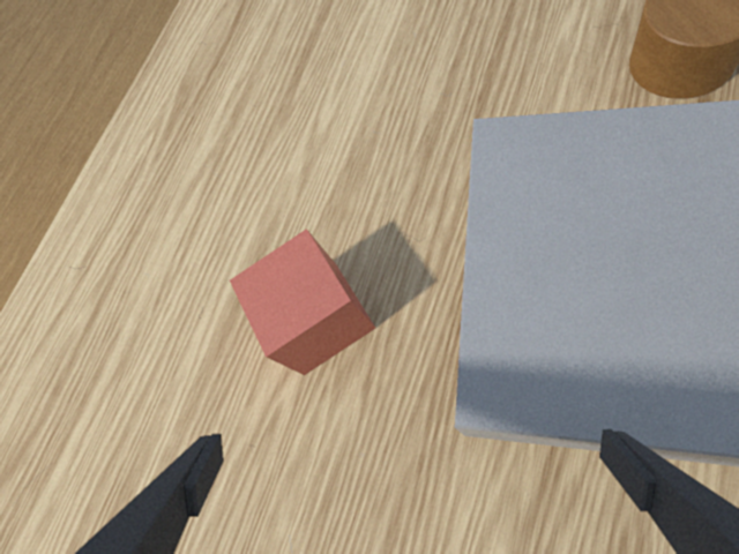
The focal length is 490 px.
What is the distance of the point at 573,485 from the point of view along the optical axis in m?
0.17

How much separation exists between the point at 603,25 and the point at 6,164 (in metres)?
1.66

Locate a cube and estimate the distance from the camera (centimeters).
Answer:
(300, 305), 18.0 centimeters

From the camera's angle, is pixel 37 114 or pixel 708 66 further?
pixel 37 114

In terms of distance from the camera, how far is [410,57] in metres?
0.26

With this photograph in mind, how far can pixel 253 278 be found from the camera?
0.19 meters

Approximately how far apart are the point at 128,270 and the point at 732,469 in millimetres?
269

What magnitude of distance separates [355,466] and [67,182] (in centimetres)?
141.6

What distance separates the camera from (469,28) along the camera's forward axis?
10.03 inches

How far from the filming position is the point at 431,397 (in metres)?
0.19

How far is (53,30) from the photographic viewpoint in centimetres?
160.1

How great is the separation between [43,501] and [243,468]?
0.10m

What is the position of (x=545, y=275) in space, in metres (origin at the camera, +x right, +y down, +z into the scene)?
(0.057, -0.001, 0.159)

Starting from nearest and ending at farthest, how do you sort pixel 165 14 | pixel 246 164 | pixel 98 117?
1. pixel 246 164
2. pixel 98 117
3. pixel 165 14

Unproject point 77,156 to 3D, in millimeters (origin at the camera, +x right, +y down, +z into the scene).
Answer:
(-796, -329, 1339)

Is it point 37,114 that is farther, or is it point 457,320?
point 37,114

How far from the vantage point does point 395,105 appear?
0.25m

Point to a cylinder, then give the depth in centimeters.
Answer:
(686, 46), 18.6 centimeters

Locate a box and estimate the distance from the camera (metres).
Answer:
[604,281], 0.153 metres

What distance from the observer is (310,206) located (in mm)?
240
